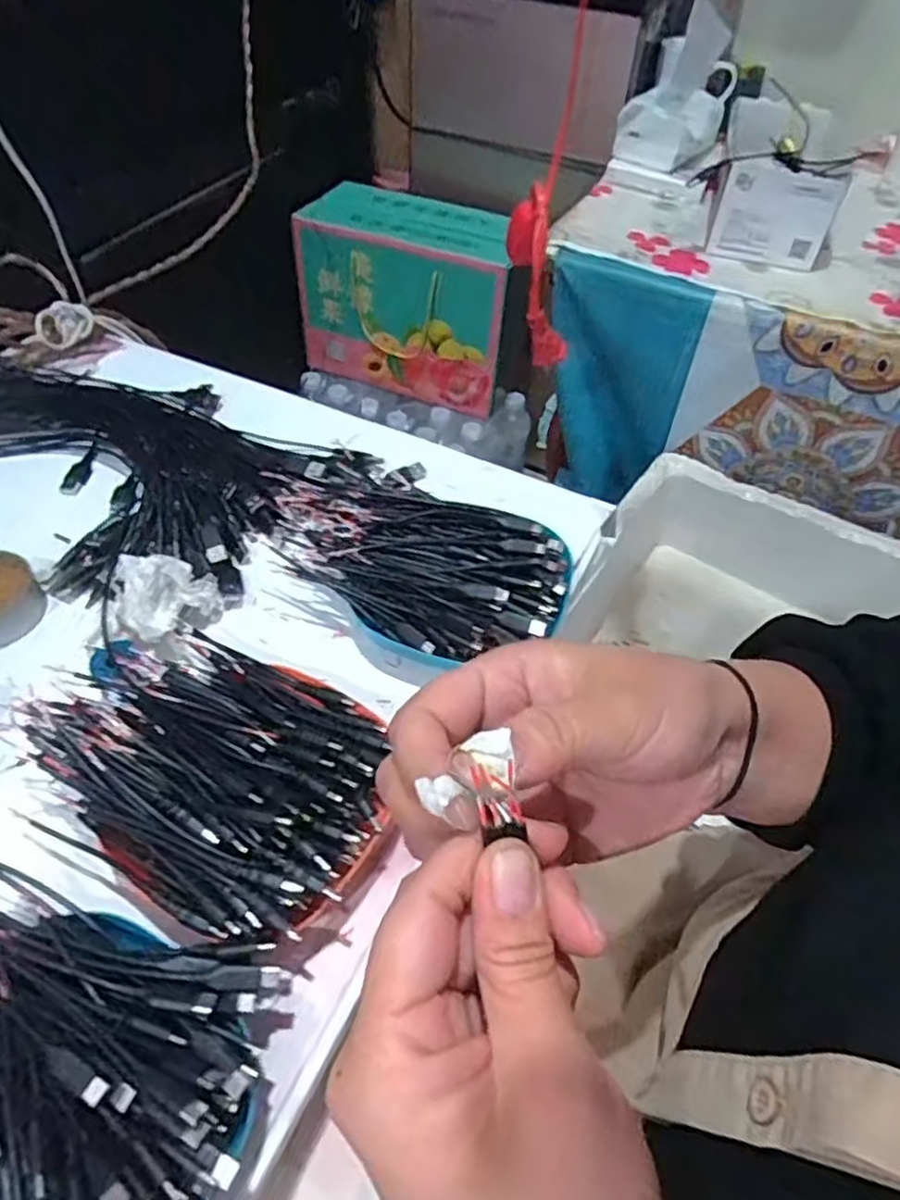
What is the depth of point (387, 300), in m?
1.017
